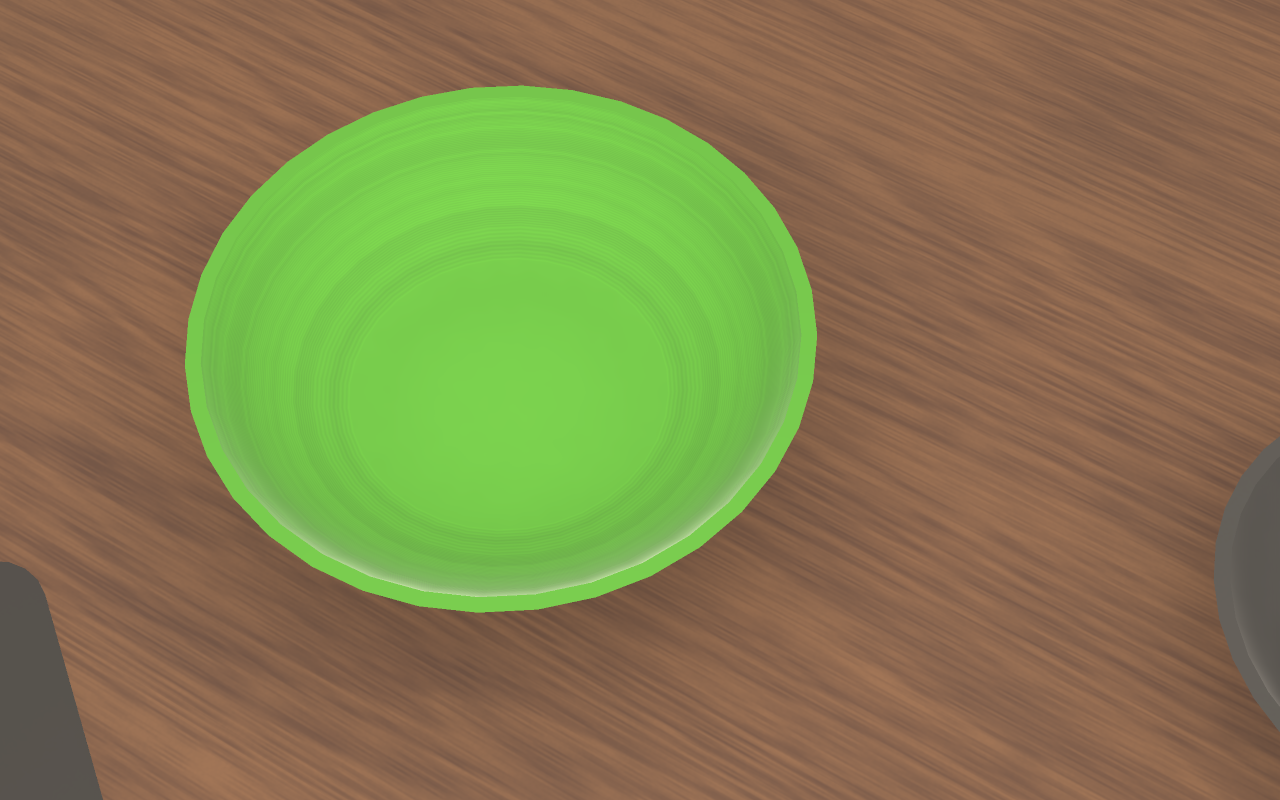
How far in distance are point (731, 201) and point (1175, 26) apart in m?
0.126

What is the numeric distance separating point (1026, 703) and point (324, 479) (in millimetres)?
139

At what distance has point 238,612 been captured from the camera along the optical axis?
0.378 meters

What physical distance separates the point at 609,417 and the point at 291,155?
0.325 feet

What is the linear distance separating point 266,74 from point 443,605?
0.510 feet

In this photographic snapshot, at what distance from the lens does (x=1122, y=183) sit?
0.431 metres

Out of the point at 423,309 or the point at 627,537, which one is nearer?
the point at 627,537

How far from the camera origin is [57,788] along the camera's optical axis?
35.9cm

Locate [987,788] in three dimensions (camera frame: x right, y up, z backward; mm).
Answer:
(63, -70, -359)

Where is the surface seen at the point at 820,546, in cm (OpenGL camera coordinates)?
(3.5, -2.8, -38.5)

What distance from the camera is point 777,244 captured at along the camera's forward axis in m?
0.391

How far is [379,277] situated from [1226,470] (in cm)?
17.5

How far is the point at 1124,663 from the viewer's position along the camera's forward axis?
371 mm

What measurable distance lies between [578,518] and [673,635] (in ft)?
0.096

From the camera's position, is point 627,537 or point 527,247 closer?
point 627,537

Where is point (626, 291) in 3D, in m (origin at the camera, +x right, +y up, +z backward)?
(-0.003, 0.022, -0.411)

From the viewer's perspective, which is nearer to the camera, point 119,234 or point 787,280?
point 787,280

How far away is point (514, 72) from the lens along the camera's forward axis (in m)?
0.448

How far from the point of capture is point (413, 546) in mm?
376

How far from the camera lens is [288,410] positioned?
15.37 inches

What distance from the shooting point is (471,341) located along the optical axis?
1.330 feet
